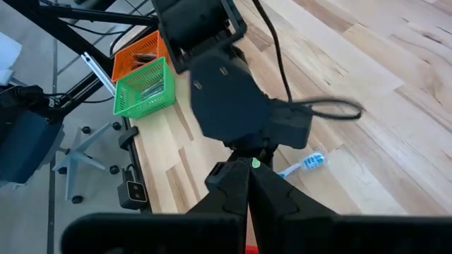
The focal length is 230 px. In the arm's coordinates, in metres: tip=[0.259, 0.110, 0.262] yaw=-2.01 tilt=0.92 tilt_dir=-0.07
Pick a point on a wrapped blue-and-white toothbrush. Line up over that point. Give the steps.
Wrapped blue-and-white toothbrush: pixel (304, 164)
Where the gripper would land: (316, 220)
Gap right in the image ≈ -0.004 m
Gap up in the image ≈ 0.084 m
Image right, in the arm's axes = (cos(yaw), sin(yaw)) = (cos(-2.01), sin(-2.01)) = (-0.425, -0.905)
Image up, in the arm's axes = (-sin(yaw), cos(yaw)) = (0.905, -0.425)
Move = gap right · image right + gap up · image up = -0.004 · (-0.425, -0.905) + 0.084 · (0.905, -0.425) = (0.078, -0.032) m
Target = tip + move = (0.259, 0.110) + (0.078, -0.032) = (0.337, 0.078) m
Distance to move = √(0.078² + (-0.032)²) = 0.084 m
Already lined up (within 0.02 m)? 0.084 ≥ 0.02, so no
